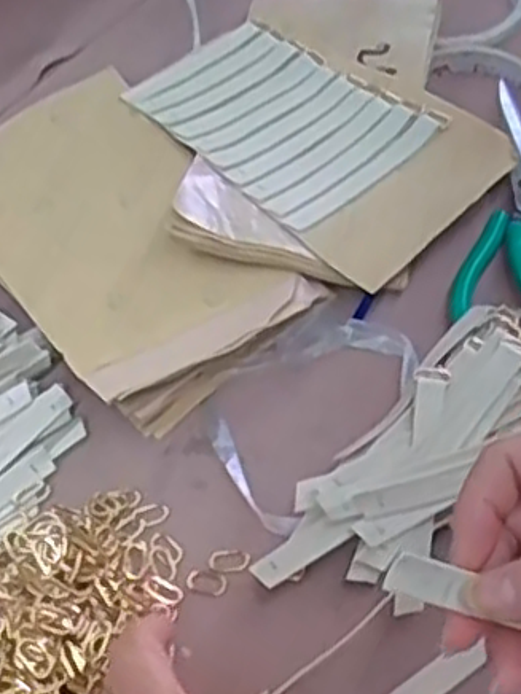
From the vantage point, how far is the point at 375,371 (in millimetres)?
458

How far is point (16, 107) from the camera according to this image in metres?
0.583

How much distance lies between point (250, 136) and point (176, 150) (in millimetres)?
42

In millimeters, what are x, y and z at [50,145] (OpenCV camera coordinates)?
(-118, -113, 545)

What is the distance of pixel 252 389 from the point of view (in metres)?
0.456

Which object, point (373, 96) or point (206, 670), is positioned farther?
point (373, 96)

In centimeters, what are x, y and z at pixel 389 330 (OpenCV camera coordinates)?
(6.3, -0.8, 46.0)

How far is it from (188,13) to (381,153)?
0.181 m

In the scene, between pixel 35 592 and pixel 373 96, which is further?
pixel 373 96

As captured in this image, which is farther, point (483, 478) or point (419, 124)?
point (419, 124)

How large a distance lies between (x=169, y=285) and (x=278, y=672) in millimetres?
194

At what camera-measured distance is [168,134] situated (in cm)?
53.4

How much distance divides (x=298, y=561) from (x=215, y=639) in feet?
0.161

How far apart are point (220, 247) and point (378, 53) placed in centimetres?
17.1

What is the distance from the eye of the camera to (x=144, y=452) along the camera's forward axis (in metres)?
0.454

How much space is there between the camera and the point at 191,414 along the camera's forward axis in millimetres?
458

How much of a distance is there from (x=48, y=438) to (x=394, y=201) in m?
0.211

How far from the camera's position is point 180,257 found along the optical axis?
0.478 m

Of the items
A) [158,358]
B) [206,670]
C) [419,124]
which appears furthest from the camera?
[419,124]

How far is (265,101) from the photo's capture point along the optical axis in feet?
1.785

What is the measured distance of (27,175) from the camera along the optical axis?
1.743 feet

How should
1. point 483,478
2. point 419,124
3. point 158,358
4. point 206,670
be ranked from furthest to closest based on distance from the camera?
point 419,124 > point 158,358 > point 206,670 > point 483,478

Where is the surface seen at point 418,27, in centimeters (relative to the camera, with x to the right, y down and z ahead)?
(9.2, -18.6, 55.7)
